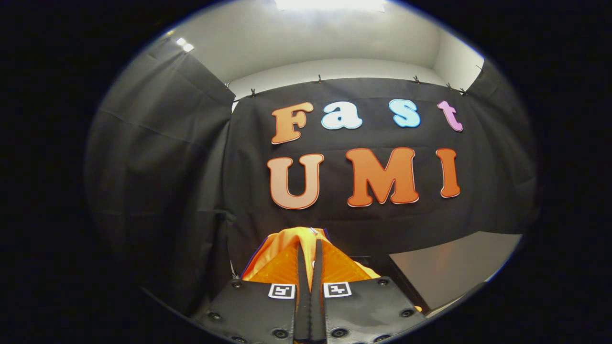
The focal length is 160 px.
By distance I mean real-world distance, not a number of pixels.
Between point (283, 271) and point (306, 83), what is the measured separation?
1330mm

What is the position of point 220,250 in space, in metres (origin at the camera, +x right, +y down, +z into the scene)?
(-0.533, 0.493, 0.725)

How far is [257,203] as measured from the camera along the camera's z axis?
2.964 ft

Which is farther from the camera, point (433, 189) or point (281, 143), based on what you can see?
point (281, 143)

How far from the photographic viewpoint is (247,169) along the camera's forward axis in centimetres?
93.6

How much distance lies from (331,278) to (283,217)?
81.5 centimetres

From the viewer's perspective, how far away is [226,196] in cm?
83.4

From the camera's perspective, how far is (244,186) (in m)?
0.916

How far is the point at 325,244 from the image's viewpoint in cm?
12.0

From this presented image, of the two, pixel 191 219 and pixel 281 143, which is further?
pixel 281 143

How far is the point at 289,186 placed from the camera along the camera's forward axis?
864 millimetres

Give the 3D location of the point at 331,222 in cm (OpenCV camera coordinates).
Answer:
(10.9, 26.0, 77.1)

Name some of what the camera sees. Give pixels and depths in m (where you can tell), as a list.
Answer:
- black cloth back wall (363, 224): 0.726 m
- bright orange mesh-textured garment (282, 260)

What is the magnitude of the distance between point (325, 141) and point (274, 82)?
59.20 inches

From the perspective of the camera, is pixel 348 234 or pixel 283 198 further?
pixel 283 198

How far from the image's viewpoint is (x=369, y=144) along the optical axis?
0.793 m

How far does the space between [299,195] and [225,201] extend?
1.449 feet

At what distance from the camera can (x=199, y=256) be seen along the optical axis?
0.589 metres
